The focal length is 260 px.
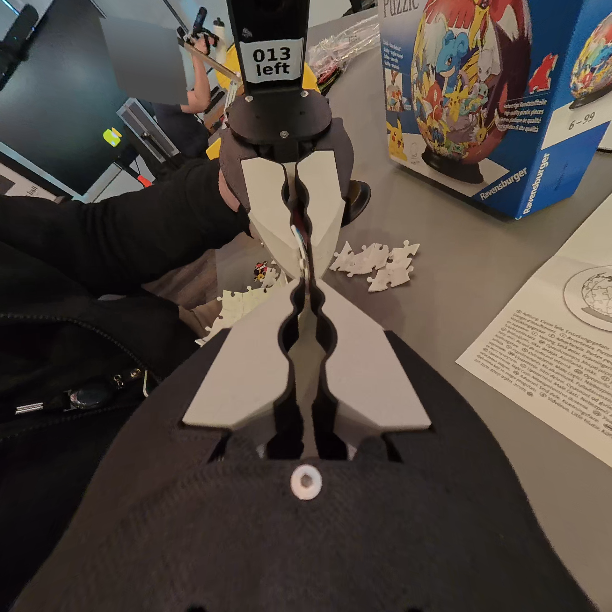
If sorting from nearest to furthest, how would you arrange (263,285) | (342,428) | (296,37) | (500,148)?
(342,428)
(296,37)
(500,148)
(263,285)

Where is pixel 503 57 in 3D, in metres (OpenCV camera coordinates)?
(0.122, -0.154, 0.159)

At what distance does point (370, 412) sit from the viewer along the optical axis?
0.219 ft

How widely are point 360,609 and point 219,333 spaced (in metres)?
0.076

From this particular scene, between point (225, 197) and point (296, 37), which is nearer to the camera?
point (296, 37)

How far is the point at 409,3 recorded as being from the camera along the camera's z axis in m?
0.205

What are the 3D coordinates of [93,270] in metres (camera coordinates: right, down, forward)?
(-0.284, -0.048, 0.343)

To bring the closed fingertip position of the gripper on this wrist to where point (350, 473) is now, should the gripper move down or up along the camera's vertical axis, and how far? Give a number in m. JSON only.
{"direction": "down", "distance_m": 0.048}

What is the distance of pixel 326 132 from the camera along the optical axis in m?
0.182

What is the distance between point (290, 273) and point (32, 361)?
0.257 metres

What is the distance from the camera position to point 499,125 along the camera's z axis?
18.0cm

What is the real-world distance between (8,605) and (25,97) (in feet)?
13.717

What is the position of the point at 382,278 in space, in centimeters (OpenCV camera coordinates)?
(7.7, -2.7, 25.7)

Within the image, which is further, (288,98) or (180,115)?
(180,115)

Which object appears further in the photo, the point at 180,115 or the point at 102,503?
the point at 180,115

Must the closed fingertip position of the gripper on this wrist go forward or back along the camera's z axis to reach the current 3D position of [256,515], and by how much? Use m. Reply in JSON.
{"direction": "back", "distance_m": 0.107}

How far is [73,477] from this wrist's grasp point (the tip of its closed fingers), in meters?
0.240

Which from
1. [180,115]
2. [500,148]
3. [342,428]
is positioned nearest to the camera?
[342,428]

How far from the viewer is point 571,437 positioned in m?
0.137

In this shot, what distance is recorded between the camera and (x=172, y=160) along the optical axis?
5.270 feet

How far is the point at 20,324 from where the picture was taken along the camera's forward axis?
23.1 centimetres

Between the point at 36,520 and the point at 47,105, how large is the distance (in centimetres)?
409.3

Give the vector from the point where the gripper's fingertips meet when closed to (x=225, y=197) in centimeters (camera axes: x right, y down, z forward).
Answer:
(-8.9, -10.3, 12.7)

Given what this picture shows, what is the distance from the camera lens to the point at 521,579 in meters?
0.039

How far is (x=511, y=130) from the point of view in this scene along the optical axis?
0.569ft

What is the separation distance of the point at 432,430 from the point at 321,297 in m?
0.068

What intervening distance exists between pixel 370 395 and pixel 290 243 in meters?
0.107
